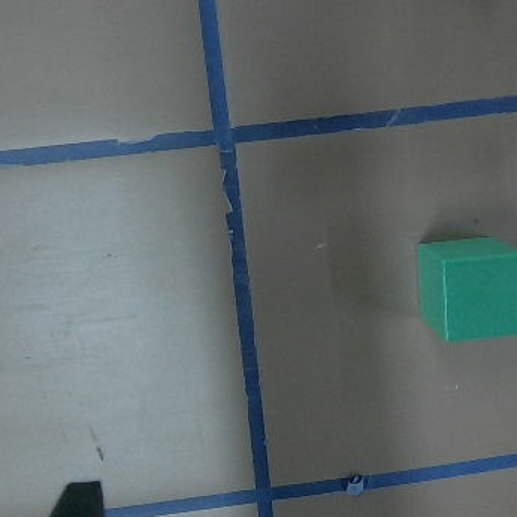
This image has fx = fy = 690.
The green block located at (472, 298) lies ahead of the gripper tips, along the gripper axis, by 240 mm.
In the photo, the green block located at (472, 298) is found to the right of the gripper.
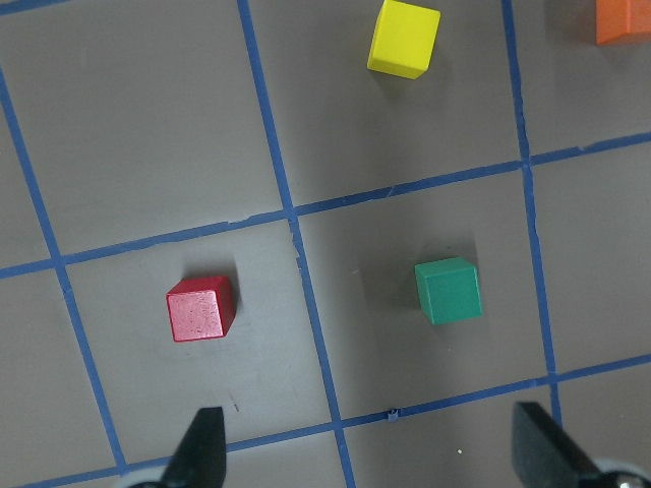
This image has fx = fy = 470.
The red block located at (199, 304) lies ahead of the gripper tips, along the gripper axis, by 278 mm.
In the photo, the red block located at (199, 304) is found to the left of the gripper.
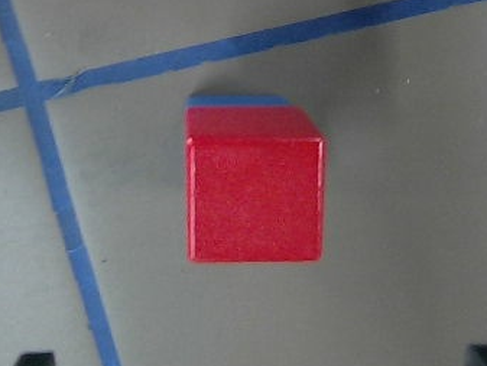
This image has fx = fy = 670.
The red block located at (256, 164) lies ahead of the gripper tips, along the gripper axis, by 85 mm.
